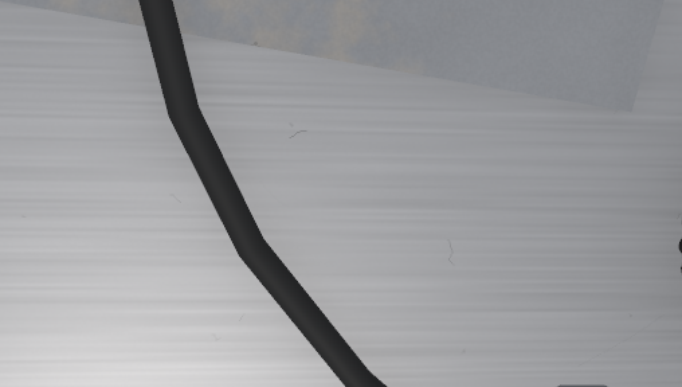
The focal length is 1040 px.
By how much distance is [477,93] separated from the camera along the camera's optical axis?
221 millimetres

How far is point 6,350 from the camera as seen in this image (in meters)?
0.22

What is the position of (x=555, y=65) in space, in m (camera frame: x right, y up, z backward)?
(0.045, 0.027, -0.220)

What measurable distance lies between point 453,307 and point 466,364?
0.049 ft

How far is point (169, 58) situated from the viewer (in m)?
0.20

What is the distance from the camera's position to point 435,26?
213 millimetres

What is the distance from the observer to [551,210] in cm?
23.2

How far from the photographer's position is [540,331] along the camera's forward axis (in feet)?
0.79

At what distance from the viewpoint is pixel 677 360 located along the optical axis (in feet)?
0.81

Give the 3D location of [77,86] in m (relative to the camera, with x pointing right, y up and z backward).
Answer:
(-0.053, 0.021, -0.206)

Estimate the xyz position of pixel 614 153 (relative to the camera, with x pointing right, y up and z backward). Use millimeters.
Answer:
(59, 9, -230)

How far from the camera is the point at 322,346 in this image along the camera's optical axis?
0.22 metres

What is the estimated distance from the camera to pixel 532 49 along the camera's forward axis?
0.22 meters
